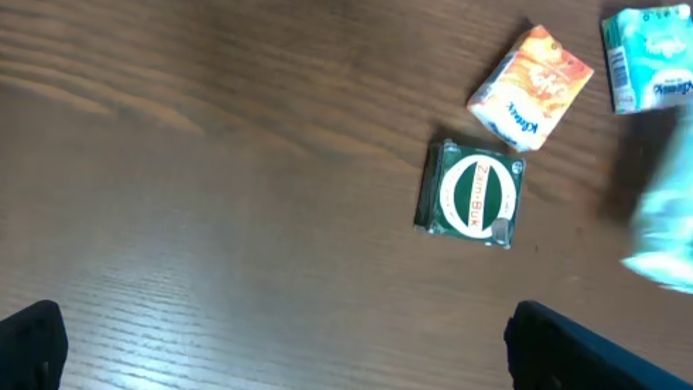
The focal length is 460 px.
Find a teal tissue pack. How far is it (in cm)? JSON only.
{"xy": [649, 60], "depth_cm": 32.8}
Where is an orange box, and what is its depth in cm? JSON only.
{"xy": [532, 86], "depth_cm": 31.6}
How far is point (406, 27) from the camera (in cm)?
33.7
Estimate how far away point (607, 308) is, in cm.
34.7
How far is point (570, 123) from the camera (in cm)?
35.1
